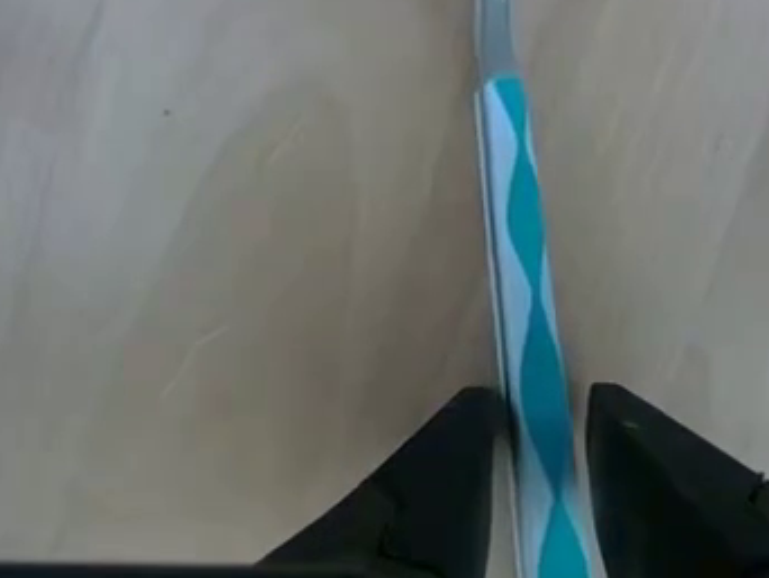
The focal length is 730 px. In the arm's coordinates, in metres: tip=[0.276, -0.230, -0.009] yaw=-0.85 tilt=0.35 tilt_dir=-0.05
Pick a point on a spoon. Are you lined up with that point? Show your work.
Spoon: at (529, 304)
Where the gripper would land: (521, 415)
Offset right in the image ≈ 0.000 m
Offset up in the image ≈ 0.016 m
Image right, in the arm's axes = (cos(yaw), sin(yaw)) = (cos(-0.85), sin(-0.85)) = (0.660, -0.751)
Image up, in the arm's axes = (-sin(yaw), cos(yaw)) = (0.751, 0.660)
Move = offset right × image right + offset up × image up = 0.000 × (0.660, -0.751) + 0.016 × (0.751, 0.660) = (0.012, 0.011) m
Target = tip + move = (0.276, -0.230) + (0.012, 0.011) = (0.288, -0.219) m
Length of the move = √(0.012² + 0.011²) = 0.016 m
Lined up (within 0.02 m)? 0.016 < 0.02, so yes
